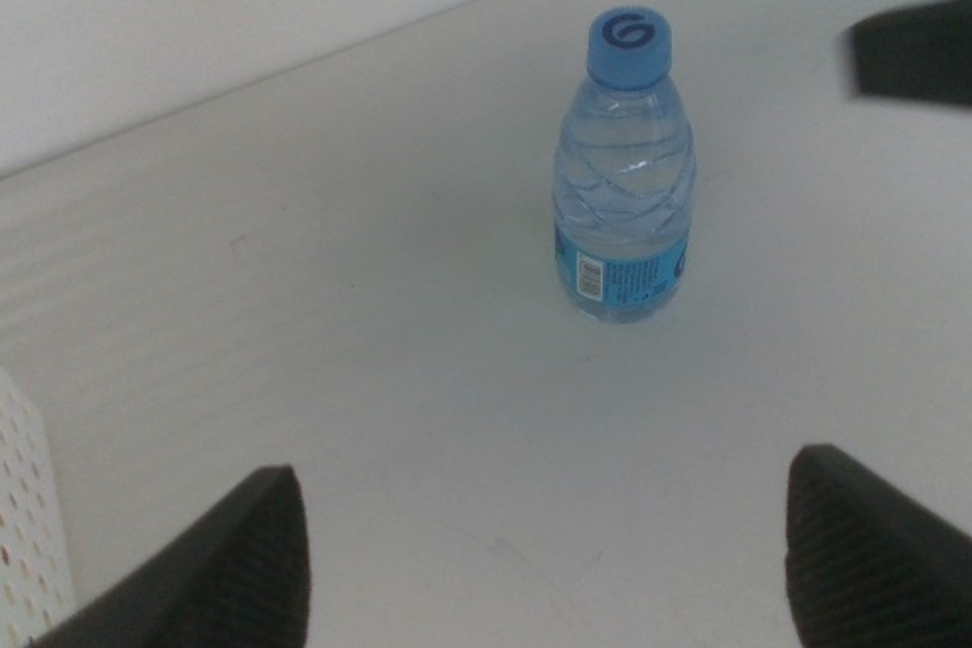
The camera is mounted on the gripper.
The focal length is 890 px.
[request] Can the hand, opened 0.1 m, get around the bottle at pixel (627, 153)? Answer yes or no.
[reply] Yes
